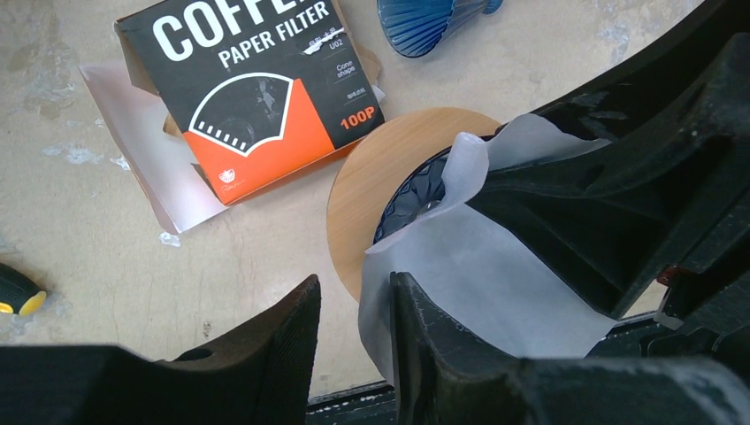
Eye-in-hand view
Centering the tool tip on the round wooden collar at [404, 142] calls for a sideways translation of 2.0 cm to the right.
Along where the gripper points, the separation between its tips and the round wooden collar is 7.3 cm.
Measured from the fingertips, the orange-and-black filter box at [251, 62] is 18.4 cm away.
